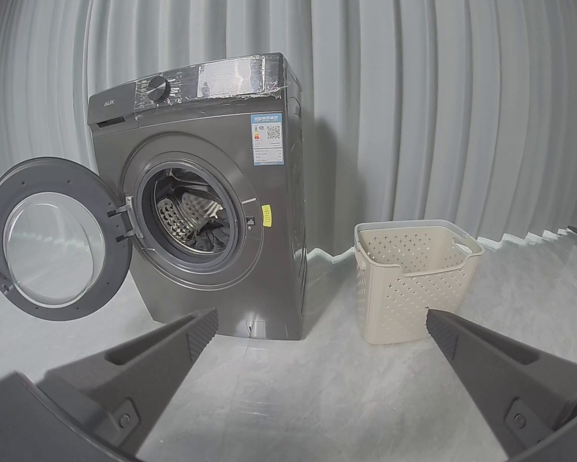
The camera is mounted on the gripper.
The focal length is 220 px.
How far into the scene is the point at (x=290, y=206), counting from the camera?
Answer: 52.4 cm
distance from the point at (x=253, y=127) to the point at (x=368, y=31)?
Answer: 79.8 cm
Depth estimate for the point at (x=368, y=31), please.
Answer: 69.4 cm
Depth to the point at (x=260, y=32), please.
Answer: 75.2 cm
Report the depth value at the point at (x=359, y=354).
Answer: 67.2 cm
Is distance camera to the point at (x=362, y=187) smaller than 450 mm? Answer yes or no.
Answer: No
